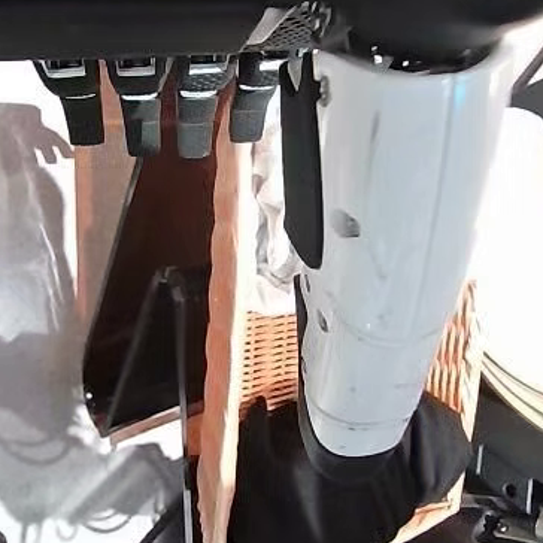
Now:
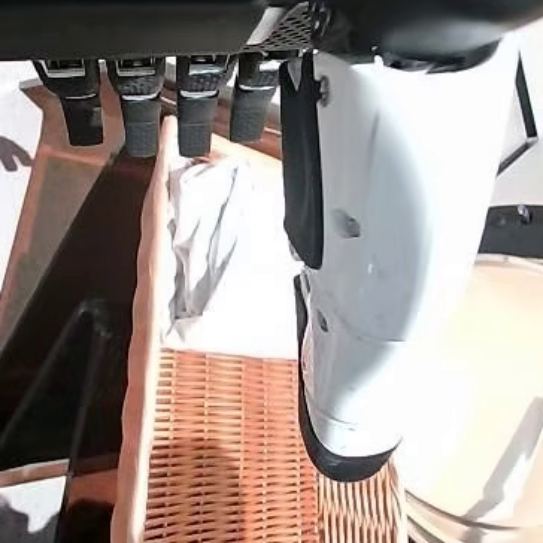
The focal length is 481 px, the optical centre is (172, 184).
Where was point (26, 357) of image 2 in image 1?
[116, 326]
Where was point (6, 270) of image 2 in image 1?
[77, 246]
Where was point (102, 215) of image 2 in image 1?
[153, 181]
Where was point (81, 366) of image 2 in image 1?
[170, 329]
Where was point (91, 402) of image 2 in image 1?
[188, 365]
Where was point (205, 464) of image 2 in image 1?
hidden
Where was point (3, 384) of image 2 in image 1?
[103, 352]
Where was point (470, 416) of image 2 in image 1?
out of view
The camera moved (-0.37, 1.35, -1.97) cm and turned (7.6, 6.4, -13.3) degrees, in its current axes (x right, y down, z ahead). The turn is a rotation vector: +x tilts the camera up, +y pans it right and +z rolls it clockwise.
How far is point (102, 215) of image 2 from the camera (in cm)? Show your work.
Same point in image 1: (153, 181)
Lens distortion: small
With the camera's turn undone = (153, 181) rotated by (-7.6, -6.4, 13.3) degrees = (93, 234)
Shift in y = 234 − 215 = 19 px
Pixels from centre = 234 − 184 = 50 px
Depth = (focal length × move down − pixels from centre × move ahead) / shift = (481 × 1.35 − 50 × (-1.97)) / 19 = (649.35 − (-98.5)) / 19 = 747.85 / 19 = 39.4 cm
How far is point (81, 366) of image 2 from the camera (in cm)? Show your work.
Same point in image 1: (170, 329)
Lens distortion: small
With the camera's turn undone = (170, 329) rotated by (-7.6, -6.4, 13.3) degrees = (72, 392)
Shift in y = 392 − 366 = 26 px
Pixels from centre = 392 − 184 = 208 px
Depth = (focal length × move down − pixels from centre × move ahead) / shift = (481 × 1.35 − 208 × (-1.97)) / 26 = (649.35 − (-409.76)) / 26 = 1059.11 / 26 = 40.7 cm
